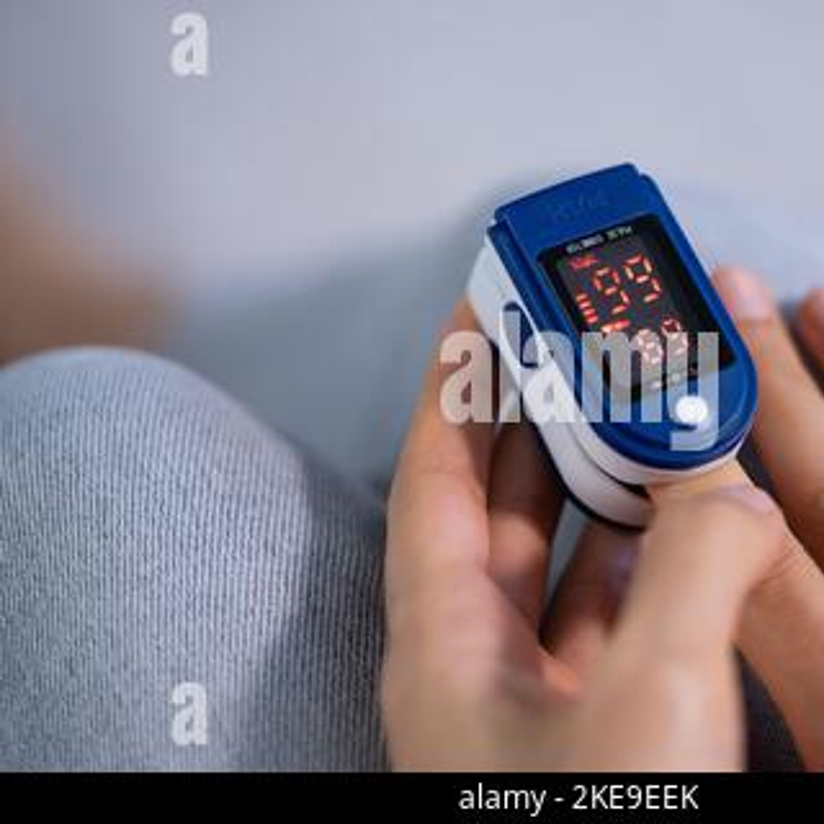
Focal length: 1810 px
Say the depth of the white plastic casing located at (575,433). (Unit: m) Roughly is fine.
0.31m.
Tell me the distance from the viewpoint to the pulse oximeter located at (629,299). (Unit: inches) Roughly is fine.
12in.
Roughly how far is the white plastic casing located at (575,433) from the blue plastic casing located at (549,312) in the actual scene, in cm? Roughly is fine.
2cm.
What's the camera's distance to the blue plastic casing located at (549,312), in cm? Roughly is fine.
31cm.
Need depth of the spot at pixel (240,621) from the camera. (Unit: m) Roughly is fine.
0.30m.
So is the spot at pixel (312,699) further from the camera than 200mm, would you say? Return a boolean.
True
